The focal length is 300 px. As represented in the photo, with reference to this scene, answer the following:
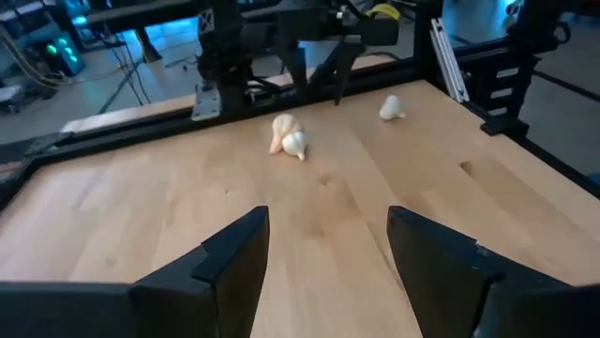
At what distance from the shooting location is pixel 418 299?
8.5 centimetres

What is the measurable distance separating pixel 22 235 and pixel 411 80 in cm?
65.4

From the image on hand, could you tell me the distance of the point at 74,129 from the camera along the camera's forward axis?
2.001 feet

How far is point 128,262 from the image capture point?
1.090ft

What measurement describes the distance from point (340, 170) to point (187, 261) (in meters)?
0.347

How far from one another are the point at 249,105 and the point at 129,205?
0.259 m

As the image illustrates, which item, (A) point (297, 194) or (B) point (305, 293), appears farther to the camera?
(A) point (297, 194)

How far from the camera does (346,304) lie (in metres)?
0.260

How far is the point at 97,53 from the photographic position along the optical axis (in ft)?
14.244

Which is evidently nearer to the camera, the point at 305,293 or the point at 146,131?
the point at 305,293

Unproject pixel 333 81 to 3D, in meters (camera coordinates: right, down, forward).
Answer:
(0.058, -0.171, 0.572)

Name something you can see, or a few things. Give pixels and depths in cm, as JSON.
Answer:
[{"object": "table", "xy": [328, 253], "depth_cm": 30.4}]

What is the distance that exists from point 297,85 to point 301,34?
0.289ft

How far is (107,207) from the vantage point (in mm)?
412

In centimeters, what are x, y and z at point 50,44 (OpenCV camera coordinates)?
(-299.5, -150.9, 356.8)

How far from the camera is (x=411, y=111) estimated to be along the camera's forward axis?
494 mm

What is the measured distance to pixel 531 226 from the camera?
0.964 feet

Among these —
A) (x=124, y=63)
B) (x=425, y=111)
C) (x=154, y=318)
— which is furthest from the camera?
(x=124, y=63)
